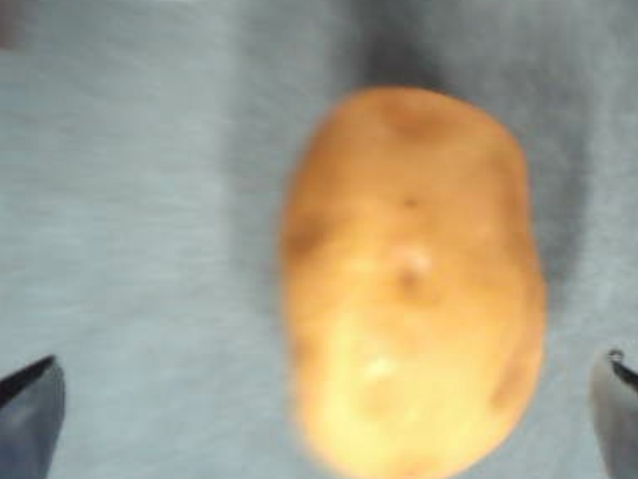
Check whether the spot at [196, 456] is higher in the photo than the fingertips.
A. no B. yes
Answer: A. no
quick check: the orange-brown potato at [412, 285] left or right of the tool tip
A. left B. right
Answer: B. right
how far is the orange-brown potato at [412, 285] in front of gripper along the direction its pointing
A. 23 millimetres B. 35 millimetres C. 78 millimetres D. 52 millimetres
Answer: A. 23 millimetres
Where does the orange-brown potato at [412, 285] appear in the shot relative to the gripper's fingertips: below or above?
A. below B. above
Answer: B. above
